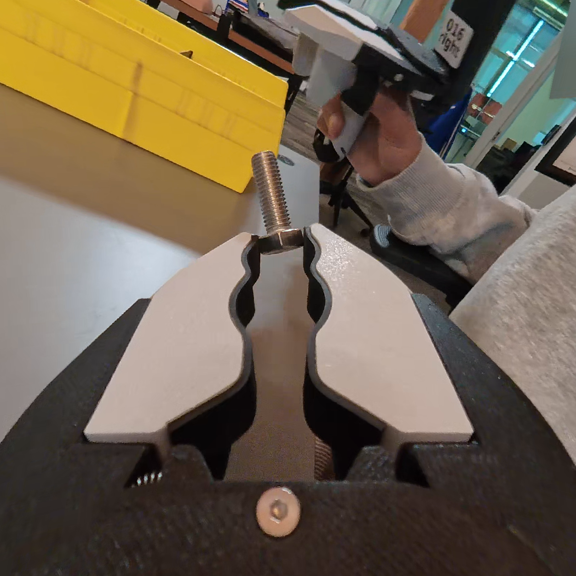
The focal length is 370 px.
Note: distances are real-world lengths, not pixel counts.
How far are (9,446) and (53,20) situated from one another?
15.03 inches

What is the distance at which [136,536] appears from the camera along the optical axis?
5.0 cm

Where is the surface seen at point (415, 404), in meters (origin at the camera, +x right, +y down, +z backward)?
(0.023, 0.021, -0.070)

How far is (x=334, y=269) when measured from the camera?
0.341ft

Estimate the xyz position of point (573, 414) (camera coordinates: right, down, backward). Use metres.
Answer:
(0.153, 0.066, -0.206)

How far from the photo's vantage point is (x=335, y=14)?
261 millimetres

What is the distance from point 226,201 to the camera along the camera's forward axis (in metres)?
0.37

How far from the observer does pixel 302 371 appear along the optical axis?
0.803ft

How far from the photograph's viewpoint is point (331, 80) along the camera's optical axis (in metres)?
0.27

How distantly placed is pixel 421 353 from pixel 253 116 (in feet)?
1.06

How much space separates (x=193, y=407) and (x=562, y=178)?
0.99 meters

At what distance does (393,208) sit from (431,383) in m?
0.33

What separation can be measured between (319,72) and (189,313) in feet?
0.81

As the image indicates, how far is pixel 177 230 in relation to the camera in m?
0.30

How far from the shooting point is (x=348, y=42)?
0.24 m

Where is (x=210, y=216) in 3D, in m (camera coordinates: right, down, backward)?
(-0.072, -0.068, -0.339)

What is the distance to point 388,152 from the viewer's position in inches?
12.91
